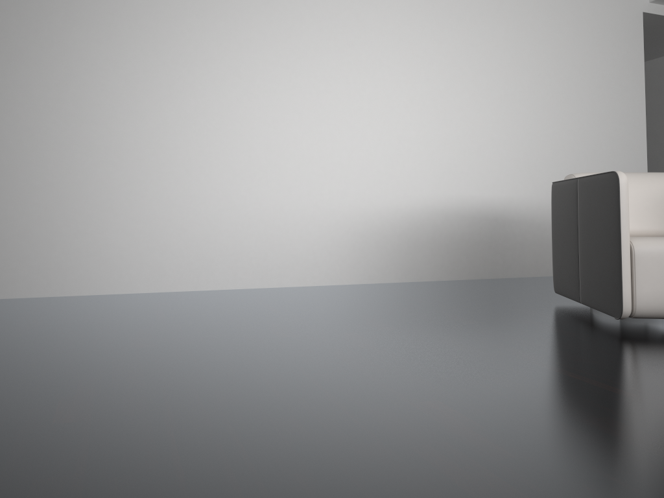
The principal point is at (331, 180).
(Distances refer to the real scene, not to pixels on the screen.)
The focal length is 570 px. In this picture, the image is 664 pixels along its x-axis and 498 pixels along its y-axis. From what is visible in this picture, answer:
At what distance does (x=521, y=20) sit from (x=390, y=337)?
3251mm

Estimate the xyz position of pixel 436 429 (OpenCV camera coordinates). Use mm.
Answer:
(230, 546, 1252)

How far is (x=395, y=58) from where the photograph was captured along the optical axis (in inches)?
162

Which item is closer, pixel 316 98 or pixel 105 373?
pixel 105 373

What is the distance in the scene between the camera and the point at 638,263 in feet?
7.58

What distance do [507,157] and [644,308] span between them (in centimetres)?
223

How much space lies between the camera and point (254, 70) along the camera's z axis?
3741mm

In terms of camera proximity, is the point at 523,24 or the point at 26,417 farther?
the point at 523,24

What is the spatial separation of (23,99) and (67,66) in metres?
0.31

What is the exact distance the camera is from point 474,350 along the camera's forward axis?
1.99 m

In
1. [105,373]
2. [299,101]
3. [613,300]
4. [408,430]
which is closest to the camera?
[408,430]

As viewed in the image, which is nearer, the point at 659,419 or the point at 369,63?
the point at 659,419

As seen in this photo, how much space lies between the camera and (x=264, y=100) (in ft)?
12.3

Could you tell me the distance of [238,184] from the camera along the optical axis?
3.66m

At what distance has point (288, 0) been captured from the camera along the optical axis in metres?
3.85

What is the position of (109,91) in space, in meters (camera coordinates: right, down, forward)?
(-1.33, -0.54, 3.42)

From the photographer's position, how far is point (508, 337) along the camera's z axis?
2.21 m

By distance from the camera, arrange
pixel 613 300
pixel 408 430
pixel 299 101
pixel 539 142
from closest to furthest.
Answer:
pixel 408 430
pixel 613 300
pixel 299 101
pixel 539 142

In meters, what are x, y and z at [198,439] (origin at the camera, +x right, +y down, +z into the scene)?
(-0.28, 0.54, 1.19)

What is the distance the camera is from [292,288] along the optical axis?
3.68m

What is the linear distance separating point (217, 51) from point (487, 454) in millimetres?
3068

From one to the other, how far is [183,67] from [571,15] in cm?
319

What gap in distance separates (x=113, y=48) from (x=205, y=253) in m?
1.36
